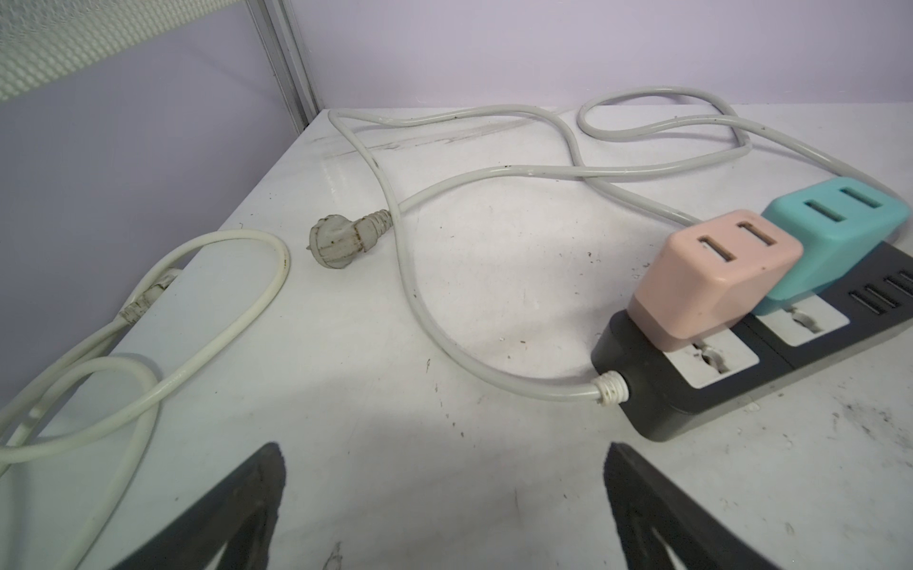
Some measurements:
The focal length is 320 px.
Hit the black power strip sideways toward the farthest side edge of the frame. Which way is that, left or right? Left
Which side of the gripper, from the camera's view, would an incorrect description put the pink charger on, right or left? Left
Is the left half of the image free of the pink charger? Yes
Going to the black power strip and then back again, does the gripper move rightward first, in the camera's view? Yes
